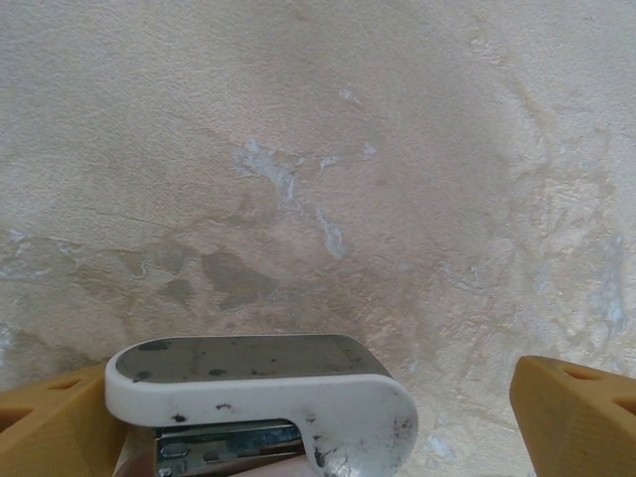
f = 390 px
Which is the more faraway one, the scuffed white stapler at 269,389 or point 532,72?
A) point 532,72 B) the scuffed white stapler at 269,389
A
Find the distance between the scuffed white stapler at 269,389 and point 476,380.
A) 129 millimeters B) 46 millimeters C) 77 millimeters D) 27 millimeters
C
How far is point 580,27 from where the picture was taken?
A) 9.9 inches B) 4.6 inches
B
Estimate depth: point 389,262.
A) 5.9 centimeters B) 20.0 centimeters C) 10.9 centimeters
C
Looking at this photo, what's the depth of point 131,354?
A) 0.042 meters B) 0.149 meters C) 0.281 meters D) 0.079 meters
D
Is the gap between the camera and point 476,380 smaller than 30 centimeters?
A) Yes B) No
A
